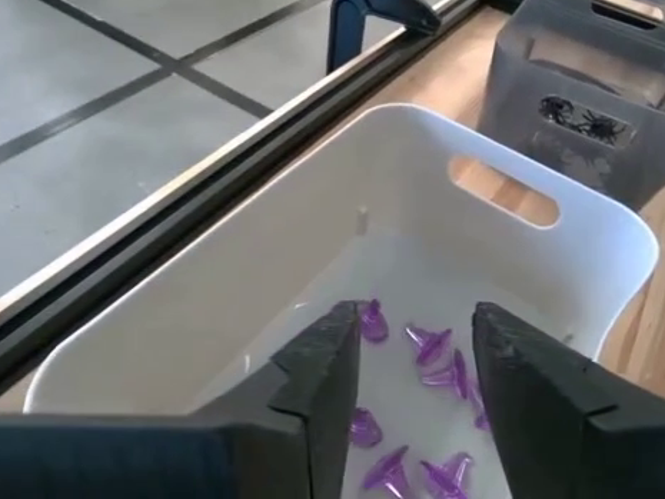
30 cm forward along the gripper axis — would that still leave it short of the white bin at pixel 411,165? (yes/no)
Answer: No.
